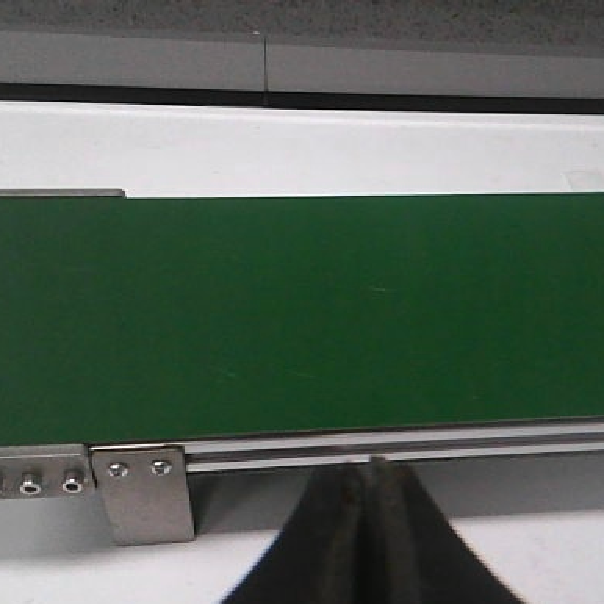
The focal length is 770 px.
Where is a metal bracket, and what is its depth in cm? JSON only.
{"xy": [143, 485], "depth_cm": 30.1}
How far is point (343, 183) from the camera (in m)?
0.527
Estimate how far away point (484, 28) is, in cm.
55.7
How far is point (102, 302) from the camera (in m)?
0.336
